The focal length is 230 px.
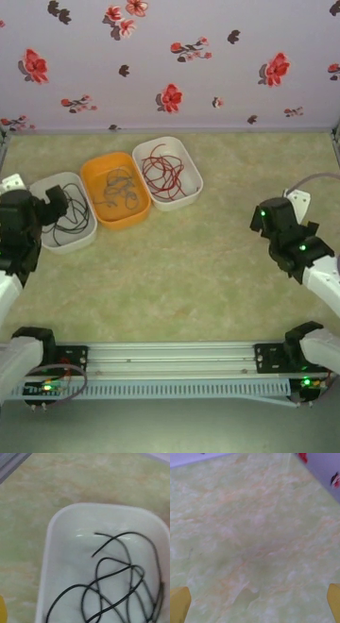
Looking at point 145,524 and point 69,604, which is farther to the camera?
point 145,524

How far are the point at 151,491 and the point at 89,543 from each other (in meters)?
0.18

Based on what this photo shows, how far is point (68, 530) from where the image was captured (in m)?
0.33

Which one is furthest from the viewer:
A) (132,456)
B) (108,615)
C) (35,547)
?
(132,456)

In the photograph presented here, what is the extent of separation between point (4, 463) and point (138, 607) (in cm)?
36.6

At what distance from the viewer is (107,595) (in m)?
0.31

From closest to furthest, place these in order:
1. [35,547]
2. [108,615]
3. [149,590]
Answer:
[108,615]
[149,590]
[35,547]

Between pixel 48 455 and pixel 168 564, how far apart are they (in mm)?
310

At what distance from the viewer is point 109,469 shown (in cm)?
45.3

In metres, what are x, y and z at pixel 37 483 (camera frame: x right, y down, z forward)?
(-0.082, -0.095, 0.409)

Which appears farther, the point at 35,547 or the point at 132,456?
the point at 132,456

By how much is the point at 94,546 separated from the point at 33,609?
11.8 cm

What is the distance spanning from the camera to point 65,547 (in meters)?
0.34

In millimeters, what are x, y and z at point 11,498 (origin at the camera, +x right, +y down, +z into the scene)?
(-116, -64, 385)

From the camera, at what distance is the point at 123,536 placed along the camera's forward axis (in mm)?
358

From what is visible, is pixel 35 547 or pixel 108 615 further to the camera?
pixel 35 547

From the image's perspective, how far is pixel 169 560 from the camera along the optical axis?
0.29 metres

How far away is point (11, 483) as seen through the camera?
0.40 meters

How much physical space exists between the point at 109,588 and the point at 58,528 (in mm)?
107

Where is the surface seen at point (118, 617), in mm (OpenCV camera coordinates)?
(44, 102, 300)

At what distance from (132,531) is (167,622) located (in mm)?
135

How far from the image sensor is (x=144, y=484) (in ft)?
1.45

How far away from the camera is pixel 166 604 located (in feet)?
0.95
